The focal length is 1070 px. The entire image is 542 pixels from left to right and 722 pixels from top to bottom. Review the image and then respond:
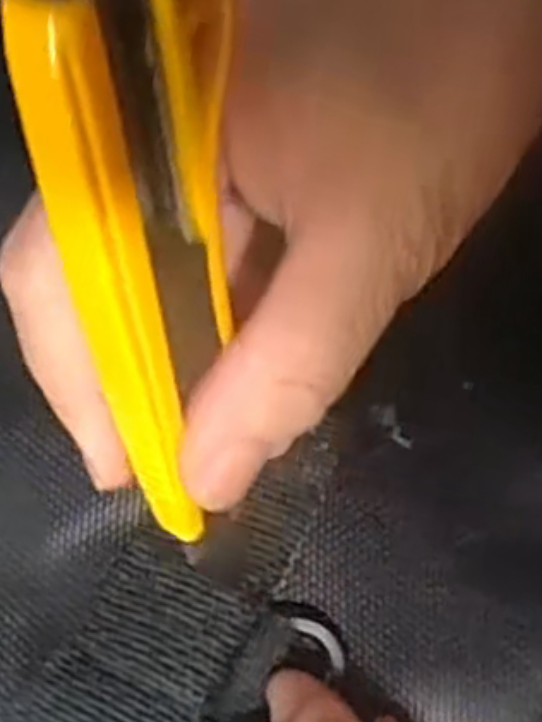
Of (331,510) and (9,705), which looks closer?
(9,705)

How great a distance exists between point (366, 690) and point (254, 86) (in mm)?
153

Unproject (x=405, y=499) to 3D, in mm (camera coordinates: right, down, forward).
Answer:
(36, 37, 296)

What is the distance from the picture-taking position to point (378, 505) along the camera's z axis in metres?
0.295

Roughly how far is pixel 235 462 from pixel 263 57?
7.5 cm

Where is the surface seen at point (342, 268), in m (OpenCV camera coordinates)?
(0.013, -0.017, 0.198)

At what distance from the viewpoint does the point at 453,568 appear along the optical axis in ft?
0.955

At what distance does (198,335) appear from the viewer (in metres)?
0.202

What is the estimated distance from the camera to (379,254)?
199 mm

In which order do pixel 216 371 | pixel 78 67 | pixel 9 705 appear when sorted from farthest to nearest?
pixel 9 705 → pixel 216 371 → pixel 78 67

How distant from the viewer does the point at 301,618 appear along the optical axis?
10.69 inches

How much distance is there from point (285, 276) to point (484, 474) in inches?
4.86

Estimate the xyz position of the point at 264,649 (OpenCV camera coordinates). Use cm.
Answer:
(-0.2, 7.0, 26.7)

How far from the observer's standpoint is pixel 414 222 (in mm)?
199

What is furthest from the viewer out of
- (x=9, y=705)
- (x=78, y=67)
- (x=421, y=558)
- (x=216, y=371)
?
(x=421, y=558)

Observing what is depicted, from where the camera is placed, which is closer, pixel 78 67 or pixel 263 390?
pixel 78 67

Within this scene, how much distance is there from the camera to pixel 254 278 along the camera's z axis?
21.1cm

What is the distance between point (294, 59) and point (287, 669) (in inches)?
5.89

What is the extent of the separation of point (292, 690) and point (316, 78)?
0.473 feet

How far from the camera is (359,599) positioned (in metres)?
0.287

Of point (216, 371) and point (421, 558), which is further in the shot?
point (421, 558)

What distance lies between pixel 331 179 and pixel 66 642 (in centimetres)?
14.1

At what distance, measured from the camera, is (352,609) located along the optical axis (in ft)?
0.939
